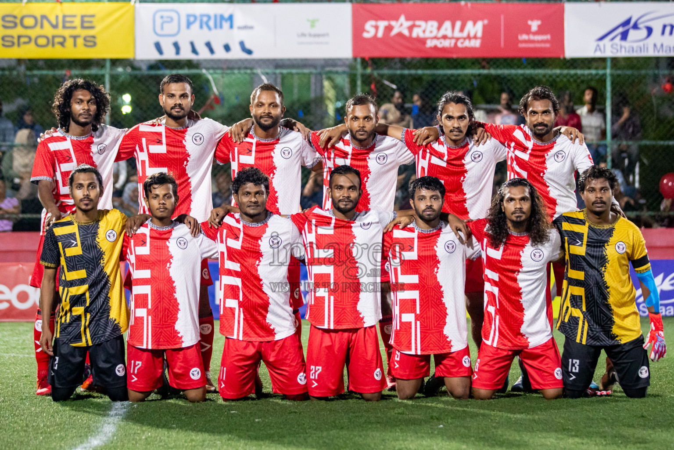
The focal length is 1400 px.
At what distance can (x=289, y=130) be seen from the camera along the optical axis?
11.0m

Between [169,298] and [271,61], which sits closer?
[169,298]

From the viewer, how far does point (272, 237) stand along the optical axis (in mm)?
9477

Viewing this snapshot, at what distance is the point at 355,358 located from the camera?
9437mm

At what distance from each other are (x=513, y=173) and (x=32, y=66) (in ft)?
52.0

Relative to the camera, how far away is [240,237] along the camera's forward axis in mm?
9484

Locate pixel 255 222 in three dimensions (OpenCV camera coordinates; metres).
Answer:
(-0.56, -0.02, 9.53)

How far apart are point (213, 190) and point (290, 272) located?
457 inches

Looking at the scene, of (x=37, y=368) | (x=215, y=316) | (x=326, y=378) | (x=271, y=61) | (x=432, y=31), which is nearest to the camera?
(x=326, y=378)

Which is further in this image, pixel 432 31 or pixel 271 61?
pixel 271 61

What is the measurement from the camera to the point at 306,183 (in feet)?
64.7

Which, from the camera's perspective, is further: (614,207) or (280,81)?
(280,81)

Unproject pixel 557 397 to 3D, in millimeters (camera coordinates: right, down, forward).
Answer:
(1490, 1165, 9430)

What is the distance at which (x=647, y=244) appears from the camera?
17.8 metres

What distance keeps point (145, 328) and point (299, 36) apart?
35.9 ft

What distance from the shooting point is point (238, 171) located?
10.6 metres

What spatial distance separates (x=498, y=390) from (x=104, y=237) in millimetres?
2965

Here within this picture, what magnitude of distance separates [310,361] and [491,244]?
1.46 metres

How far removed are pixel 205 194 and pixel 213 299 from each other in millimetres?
5801

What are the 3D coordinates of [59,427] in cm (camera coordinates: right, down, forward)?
(-164, 120, 827)

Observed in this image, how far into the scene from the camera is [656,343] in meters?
9.29

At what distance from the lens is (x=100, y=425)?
27.2 ft

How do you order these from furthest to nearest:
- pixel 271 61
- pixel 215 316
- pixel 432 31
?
1. pixel 271 61
2. pixel 432 31
3. pixel 215 316
